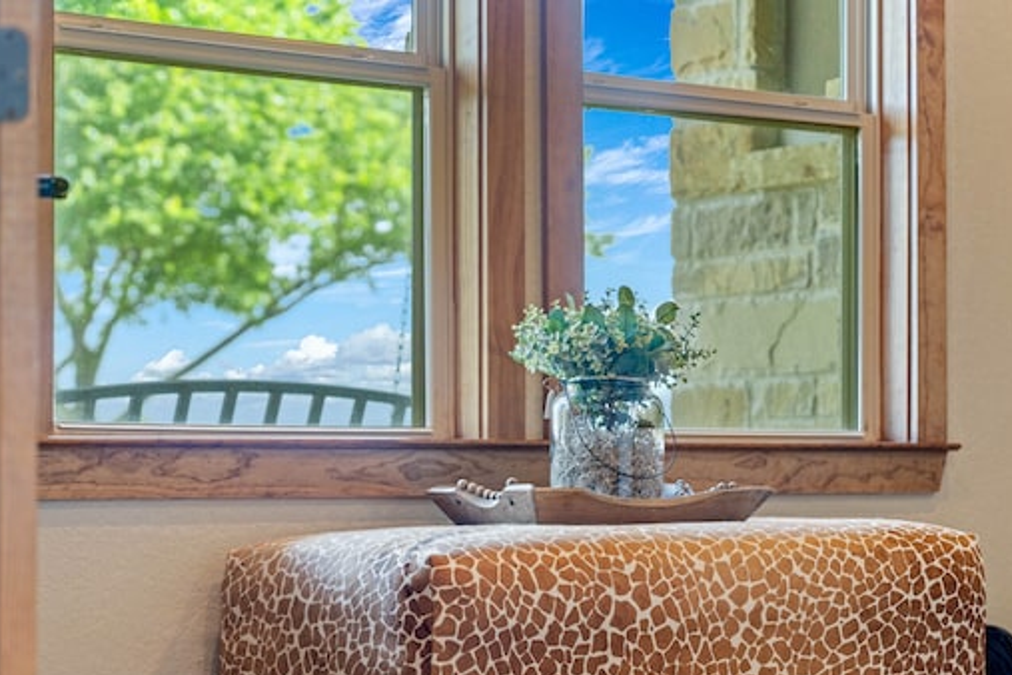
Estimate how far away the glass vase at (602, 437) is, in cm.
369.7
